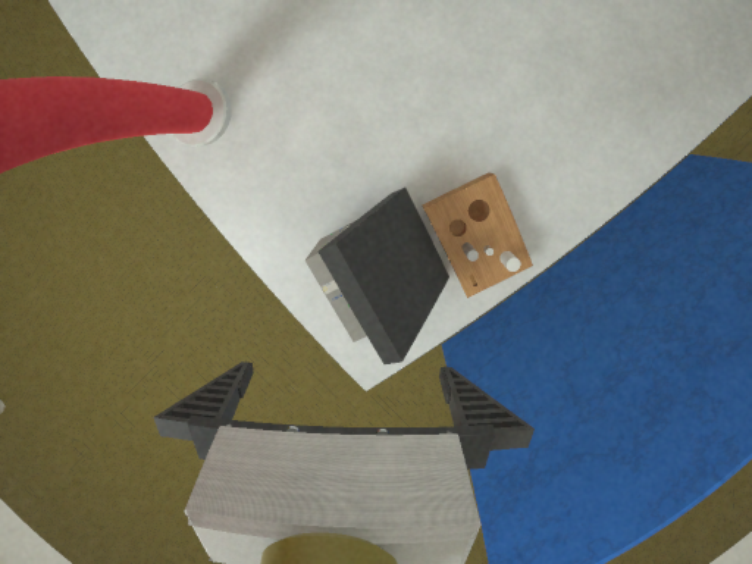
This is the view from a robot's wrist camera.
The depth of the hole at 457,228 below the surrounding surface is 13 mm.
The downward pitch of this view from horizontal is 70°.
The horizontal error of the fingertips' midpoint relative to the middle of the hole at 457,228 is 106 mm.
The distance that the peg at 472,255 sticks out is 37 mm.
